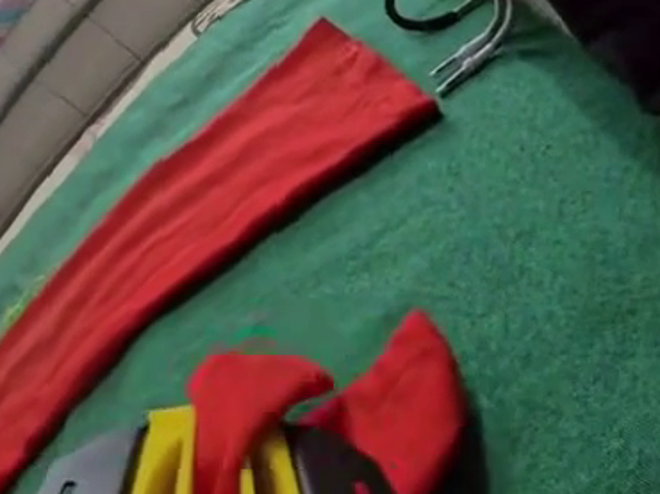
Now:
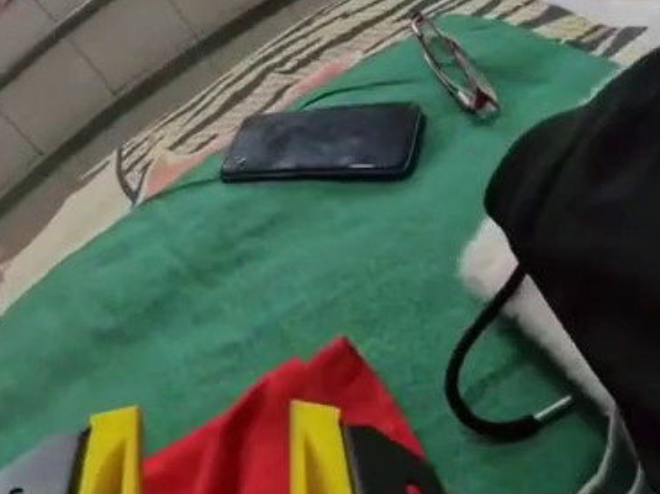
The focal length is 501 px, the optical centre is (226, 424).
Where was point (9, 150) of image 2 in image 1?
[108, 58]
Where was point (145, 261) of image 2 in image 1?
[203, 55]
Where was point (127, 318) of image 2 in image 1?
[189, 90]
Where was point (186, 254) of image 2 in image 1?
[231, 40]
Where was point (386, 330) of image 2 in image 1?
[357, 18]
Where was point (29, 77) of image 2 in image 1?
out of view
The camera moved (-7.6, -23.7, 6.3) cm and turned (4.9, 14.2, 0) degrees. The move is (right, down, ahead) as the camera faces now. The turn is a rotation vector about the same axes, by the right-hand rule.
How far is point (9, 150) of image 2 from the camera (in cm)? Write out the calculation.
In image 1: (108, 58)
Lens distortion: too large to triangulate
Depth ≈ 100.5 cm
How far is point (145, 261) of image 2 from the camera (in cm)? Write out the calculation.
In image 1: (203, 55)
Lens distortion: too large to triangulate
Depth ≈ 44.4 cm
